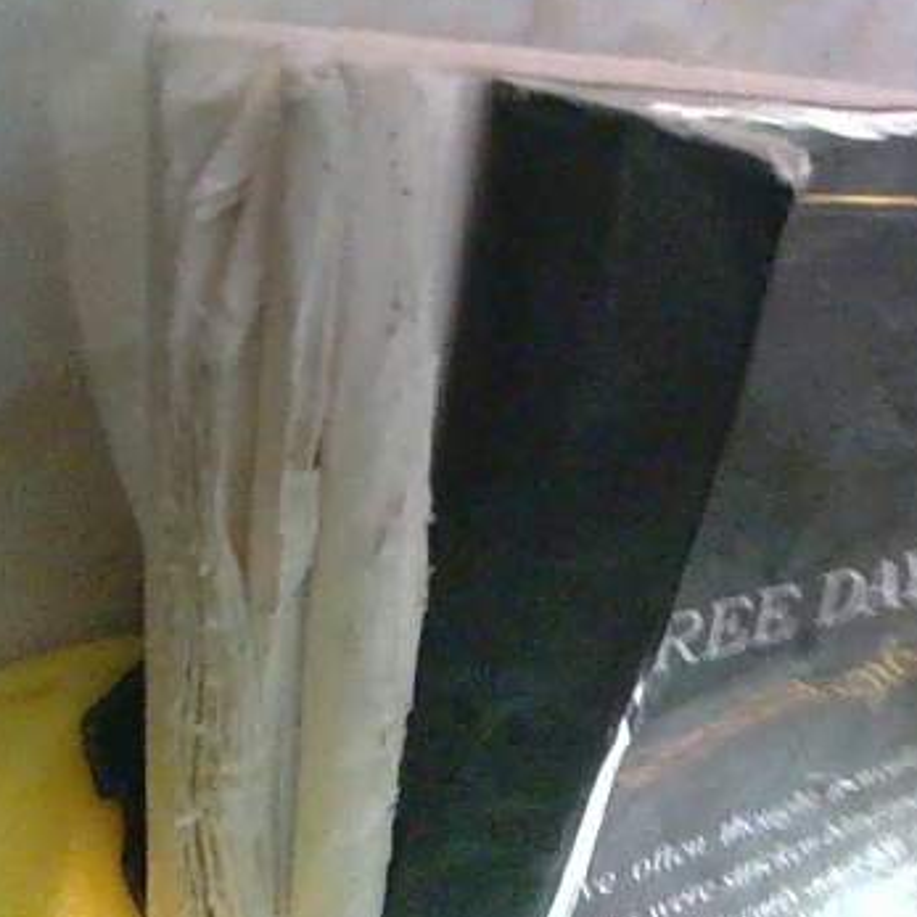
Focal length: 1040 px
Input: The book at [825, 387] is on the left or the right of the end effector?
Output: right
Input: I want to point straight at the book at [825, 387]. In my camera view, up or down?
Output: up
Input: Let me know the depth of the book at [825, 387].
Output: 3.4 inches
